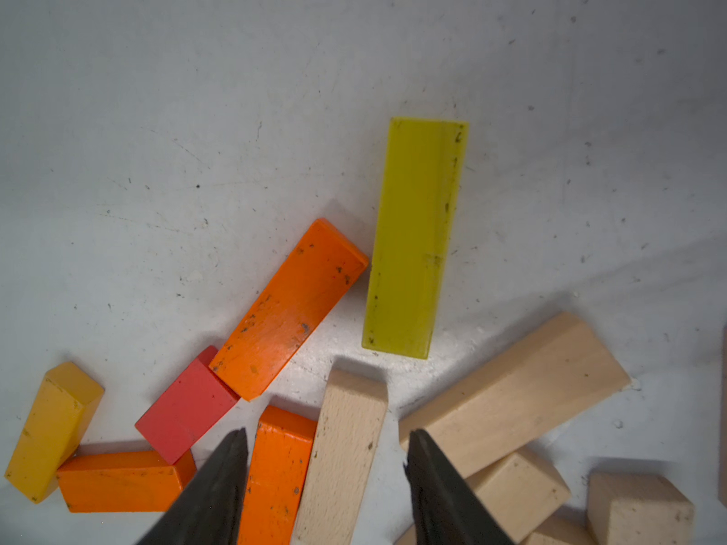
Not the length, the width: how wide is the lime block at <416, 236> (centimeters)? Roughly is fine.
Looks like 3 centimeters.
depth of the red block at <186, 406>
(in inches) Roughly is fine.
It's 6 inches away.
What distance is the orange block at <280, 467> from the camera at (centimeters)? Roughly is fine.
I'd estimate 15 centimeters.
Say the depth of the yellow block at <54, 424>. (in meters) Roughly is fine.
Depth: 0.18 meters.
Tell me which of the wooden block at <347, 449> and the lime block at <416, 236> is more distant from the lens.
Probably the wooden block.
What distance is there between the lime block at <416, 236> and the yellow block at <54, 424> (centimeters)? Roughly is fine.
Around 22 centimeters, point to point.
